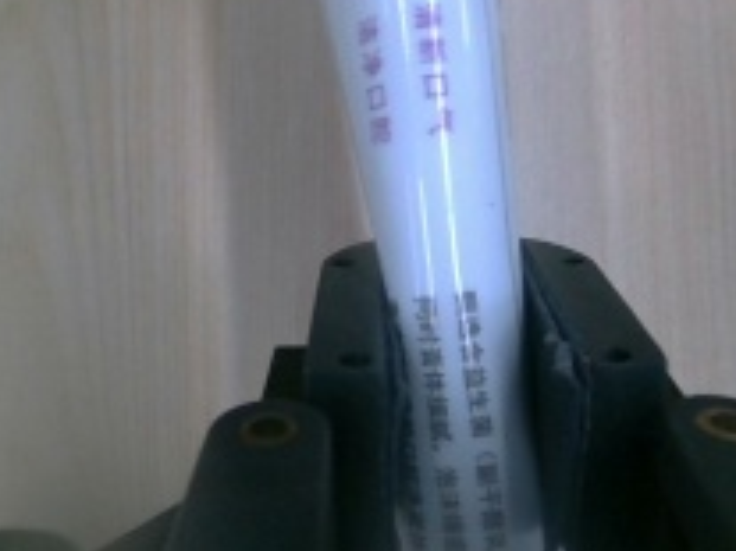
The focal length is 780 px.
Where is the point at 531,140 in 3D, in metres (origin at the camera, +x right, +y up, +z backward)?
(0.033, 0.027, -0.156)

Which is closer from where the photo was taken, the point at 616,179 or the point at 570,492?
the point at 570,492

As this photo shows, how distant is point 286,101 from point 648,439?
0.100 meters

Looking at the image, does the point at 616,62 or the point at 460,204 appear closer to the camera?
the point at 460,204

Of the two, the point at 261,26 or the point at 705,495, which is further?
the point at 261,26

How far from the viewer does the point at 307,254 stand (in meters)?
0.149

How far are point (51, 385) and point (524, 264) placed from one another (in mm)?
92

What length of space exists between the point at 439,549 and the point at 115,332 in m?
0.082

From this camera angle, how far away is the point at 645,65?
159 millimetres

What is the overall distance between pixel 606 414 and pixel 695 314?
96 mm

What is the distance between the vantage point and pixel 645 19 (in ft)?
0.524

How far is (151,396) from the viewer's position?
14.4 centimetres

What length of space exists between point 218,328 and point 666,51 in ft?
0.355

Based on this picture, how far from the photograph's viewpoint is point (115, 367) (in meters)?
0.143

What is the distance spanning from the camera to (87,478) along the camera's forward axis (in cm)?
14.2

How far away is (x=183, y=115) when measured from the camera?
5.77 inches

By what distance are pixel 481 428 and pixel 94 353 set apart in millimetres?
86

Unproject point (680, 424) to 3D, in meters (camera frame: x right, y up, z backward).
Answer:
(0.028, -0.013, -0.069)

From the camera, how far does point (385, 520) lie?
0.075 metres

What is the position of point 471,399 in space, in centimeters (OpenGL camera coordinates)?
(1.1, -1.3, -8.2)

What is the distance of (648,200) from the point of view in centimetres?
15.8
